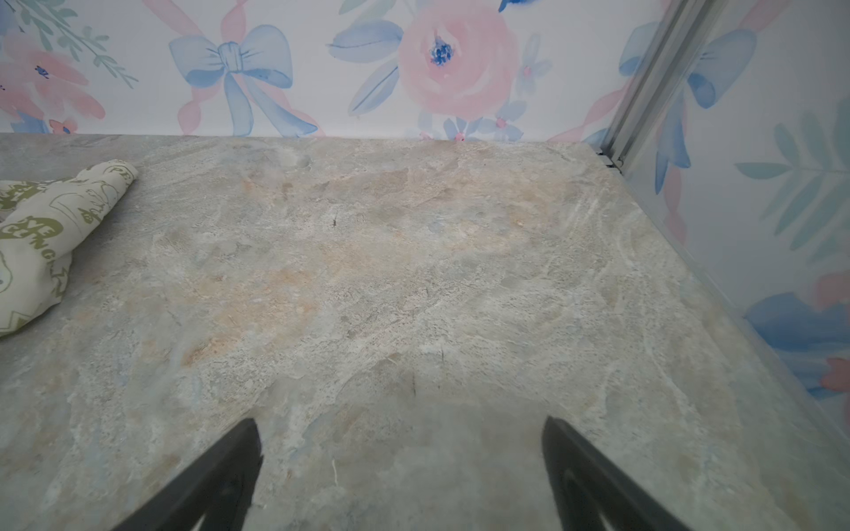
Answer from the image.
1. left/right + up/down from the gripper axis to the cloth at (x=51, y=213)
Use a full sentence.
The horizontal and vertical correction to target the cloth at (x=51, y=213) is 26.3 cm left and 2.0 cm up.
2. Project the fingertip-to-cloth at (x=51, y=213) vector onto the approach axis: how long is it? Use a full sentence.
The cloth at (x=51, y=213) lies ahead of the gripper tips, along the gripper axis, by 15.9 cm.
